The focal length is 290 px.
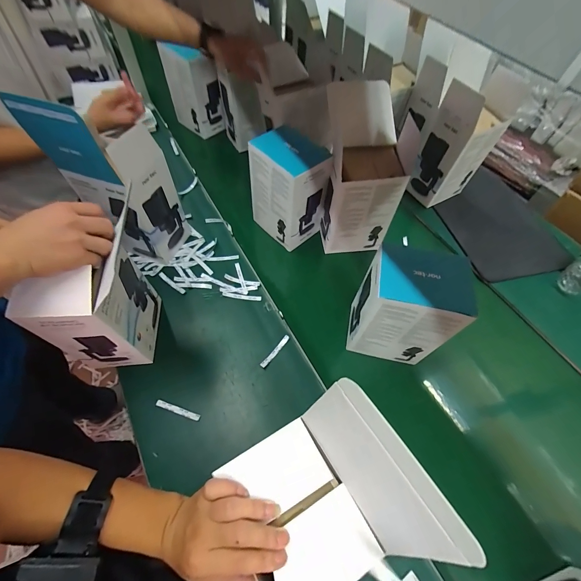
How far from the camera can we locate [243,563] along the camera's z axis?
27.0 centimetres

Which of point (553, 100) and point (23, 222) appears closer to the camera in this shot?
point (23, 222)

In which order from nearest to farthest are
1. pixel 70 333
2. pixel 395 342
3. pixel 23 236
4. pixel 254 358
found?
1. pixel 23 236
2. pixel 70 333
3. pixel 395 342
4. pixel 254 358

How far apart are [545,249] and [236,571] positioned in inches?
40.71

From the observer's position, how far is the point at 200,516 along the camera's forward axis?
0.965 feet

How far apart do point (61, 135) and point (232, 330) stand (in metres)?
0.447

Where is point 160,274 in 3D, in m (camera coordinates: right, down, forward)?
(-0.313, -0.039, 0.706)

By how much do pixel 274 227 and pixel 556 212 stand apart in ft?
2.855

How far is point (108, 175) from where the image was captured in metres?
0.513

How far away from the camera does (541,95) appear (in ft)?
3.725

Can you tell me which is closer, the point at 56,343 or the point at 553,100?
the point at 56,343

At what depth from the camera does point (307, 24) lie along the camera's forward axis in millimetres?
959

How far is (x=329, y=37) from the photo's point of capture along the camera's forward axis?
90.9 cm

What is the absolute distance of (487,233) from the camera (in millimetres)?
869

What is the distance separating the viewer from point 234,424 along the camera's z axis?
1.827 ft

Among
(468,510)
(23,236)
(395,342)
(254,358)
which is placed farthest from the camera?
(468,510)

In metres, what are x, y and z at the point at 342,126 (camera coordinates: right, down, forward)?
(0.125, -0.389, 0.698)

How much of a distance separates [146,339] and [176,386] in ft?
0.360

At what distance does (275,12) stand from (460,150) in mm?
886

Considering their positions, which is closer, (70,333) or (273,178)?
(70,333)

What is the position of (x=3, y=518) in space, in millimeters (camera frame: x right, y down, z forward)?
(-259, 206, 266)

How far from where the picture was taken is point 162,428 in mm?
541

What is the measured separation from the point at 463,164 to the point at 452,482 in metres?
0.887
